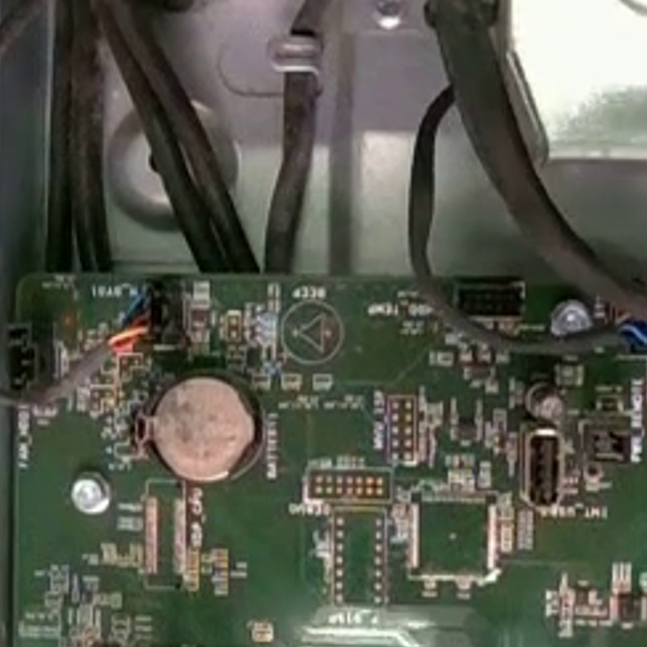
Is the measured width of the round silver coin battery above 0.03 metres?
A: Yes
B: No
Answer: B
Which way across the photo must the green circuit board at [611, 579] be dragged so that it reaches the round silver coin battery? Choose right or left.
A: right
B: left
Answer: B
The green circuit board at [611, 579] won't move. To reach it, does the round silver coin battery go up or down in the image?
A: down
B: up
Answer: A
